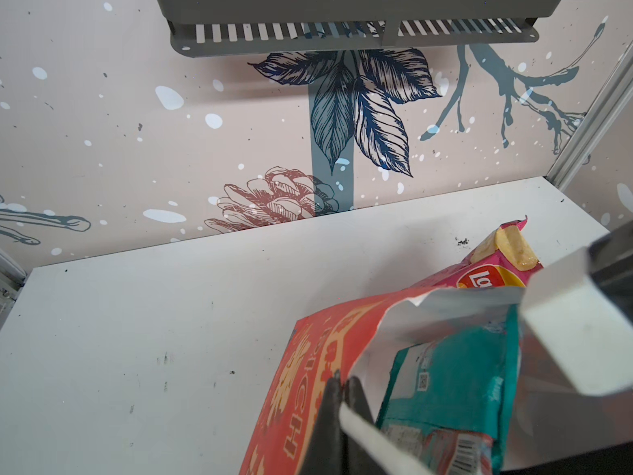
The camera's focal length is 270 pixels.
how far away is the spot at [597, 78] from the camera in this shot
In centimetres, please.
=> 51.6 centimetres
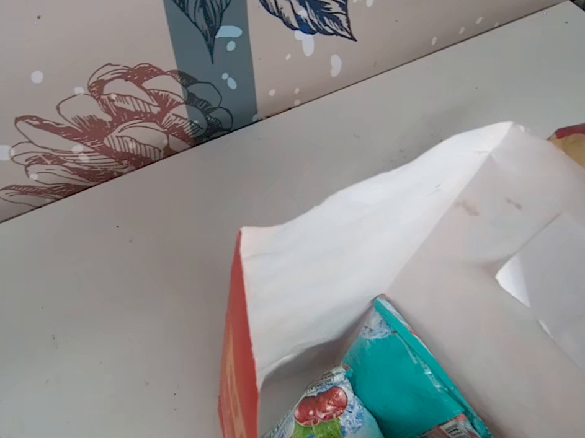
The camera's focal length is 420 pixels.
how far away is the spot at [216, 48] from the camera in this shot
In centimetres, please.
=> 45.4 centimetres
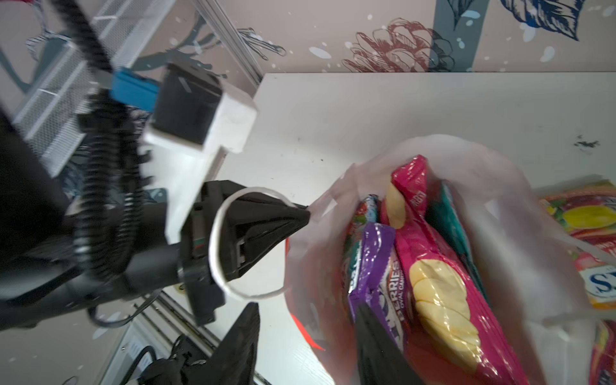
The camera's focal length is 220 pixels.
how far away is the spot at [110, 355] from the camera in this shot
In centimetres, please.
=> 57.9 centimetres
